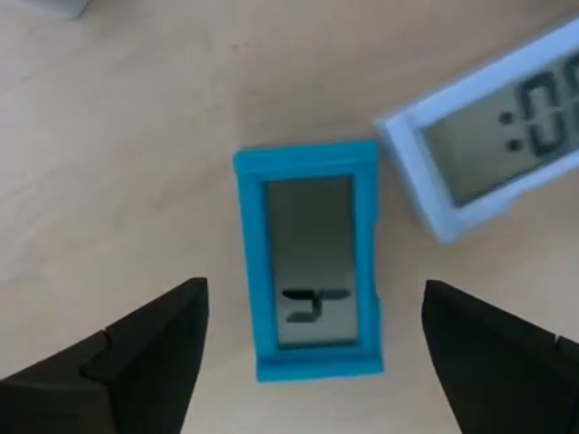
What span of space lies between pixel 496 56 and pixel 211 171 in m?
0.084

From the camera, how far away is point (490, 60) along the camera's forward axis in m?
0.119

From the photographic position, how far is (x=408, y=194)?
127 millimetres

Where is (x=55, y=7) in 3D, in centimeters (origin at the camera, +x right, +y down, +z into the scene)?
(-5.7, -5.1, 10.2)

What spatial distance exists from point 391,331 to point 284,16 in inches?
3.86

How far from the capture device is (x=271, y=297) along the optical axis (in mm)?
119

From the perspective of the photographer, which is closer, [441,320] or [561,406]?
[561,406]

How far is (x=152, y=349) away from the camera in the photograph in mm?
70

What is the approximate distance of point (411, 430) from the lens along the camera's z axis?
0.481 feet

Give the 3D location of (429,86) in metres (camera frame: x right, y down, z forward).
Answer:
(0.039, -0.036, 0.120)

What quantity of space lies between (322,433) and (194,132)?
10.7 centimetres

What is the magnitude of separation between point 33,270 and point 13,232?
0.041 ft

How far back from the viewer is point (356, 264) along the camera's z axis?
0.119 m

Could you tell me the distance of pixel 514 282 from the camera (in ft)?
0.444

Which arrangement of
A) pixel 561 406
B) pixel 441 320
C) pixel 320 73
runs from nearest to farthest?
pixel 561 406, pixel 441 320, pixel 320 73

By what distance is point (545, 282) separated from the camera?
0.446ft

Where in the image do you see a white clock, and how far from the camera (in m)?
[534, 117], 0.110 m

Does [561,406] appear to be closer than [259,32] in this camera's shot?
Yes

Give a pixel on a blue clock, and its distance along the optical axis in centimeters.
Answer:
[310,259], 11.8 centimeters
